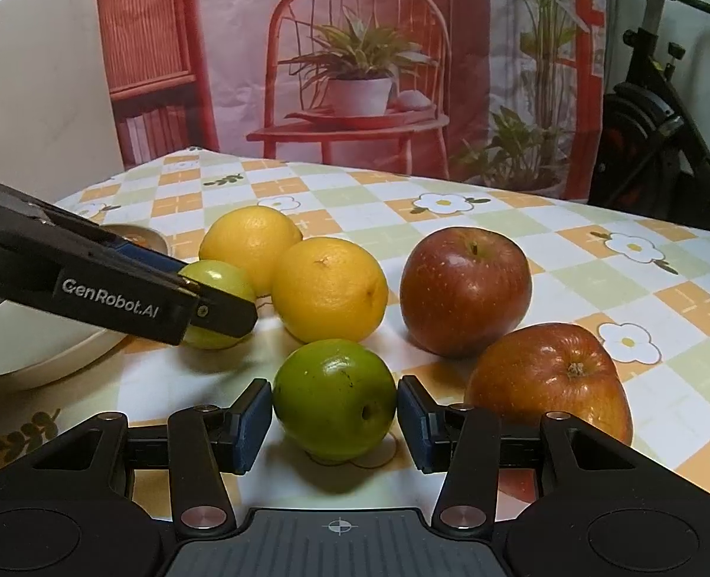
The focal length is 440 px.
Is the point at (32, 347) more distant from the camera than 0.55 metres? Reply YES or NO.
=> NO.
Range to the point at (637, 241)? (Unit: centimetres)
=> 33 centimetres, roughly.
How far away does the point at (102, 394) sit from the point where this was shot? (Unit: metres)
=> I'd estimate 0.20 metres.
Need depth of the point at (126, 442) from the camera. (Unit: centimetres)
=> Roughly 8 centimetres.
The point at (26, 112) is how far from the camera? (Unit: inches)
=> It's roughly 36 inches from the lens.
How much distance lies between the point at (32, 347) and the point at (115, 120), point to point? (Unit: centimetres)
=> That's roughly 72 centimetres.
